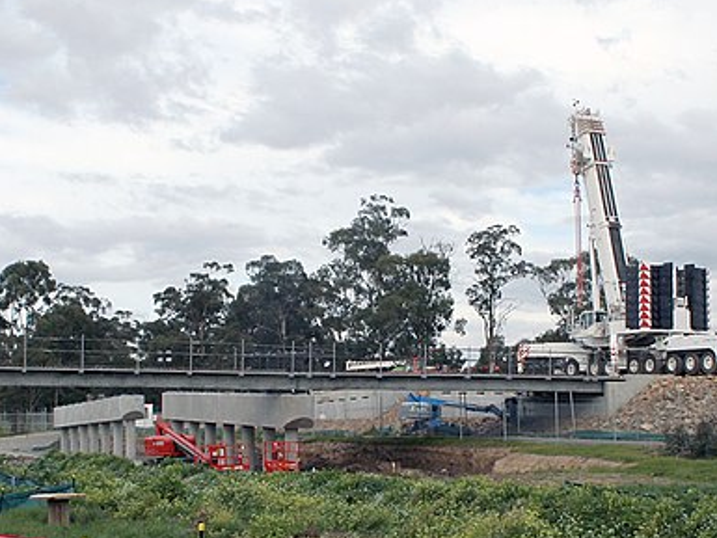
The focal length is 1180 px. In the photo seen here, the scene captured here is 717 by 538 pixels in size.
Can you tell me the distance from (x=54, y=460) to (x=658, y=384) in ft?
94.5

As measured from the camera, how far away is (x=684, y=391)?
5650 centimetres

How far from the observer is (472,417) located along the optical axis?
71669mm

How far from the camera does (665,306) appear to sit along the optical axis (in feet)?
198

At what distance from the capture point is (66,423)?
73.3 meters

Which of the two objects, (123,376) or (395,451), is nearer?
(123,376)

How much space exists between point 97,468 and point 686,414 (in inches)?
1076

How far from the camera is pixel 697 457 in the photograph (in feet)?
137

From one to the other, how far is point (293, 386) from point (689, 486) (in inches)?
1030

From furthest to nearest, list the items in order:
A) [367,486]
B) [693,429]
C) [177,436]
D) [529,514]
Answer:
[177,436], [693,429], [367,486], [529,514]

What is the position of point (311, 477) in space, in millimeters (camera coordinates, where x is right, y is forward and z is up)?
(-1464, 36936, -6563)

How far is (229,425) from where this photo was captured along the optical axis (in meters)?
59.8

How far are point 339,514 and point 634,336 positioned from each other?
121 feet

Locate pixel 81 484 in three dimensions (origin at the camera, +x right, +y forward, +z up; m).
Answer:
(-8.25, 34.88, -6.43)

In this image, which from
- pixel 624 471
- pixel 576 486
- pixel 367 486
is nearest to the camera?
pixel 576 486

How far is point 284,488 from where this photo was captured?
111 ft

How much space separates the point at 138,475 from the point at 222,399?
21231mm

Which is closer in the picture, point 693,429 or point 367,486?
point 367,486

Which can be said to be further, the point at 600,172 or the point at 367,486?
the point at 600,172

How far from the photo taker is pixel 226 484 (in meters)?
33.7

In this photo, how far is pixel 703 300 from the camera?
61157mm

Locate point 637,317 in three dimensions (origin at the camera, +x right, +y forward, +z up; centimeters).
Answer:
(1440, 6104, -252)

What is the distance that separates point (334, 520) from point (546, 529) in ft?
20.3
